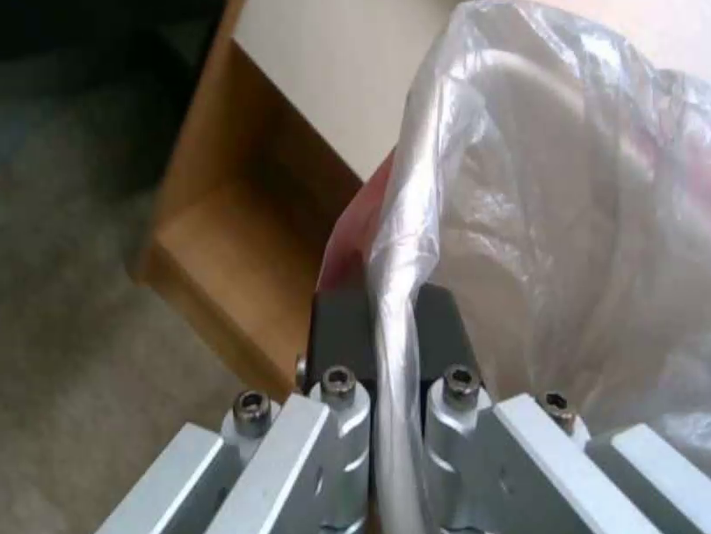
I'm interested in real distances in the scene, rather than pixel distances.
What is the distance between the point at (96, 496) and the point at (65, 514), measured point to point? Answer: 27 mm
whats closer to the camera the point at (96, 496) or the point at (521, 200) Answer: That's the point at (521, 200).
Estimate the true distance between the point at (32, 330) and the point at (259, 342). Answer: ~236 mm
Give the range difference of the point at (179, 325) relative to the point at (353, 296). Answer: That's about 411 mm.
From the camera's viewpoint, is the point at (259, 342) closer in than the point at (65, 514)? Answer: nope
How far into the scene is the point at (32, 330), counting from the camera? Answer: 427 mm.
